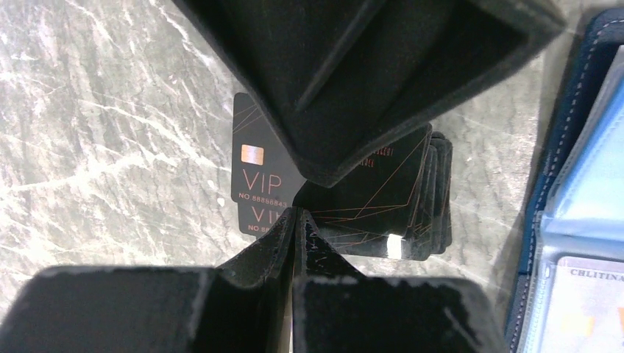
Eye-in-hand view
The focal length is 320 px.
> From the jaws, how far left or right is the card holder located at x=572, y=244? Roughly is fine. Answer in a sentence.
The arm's lateral step to align the jaws with the card holder located at x=572, y=244 is 11cm right.
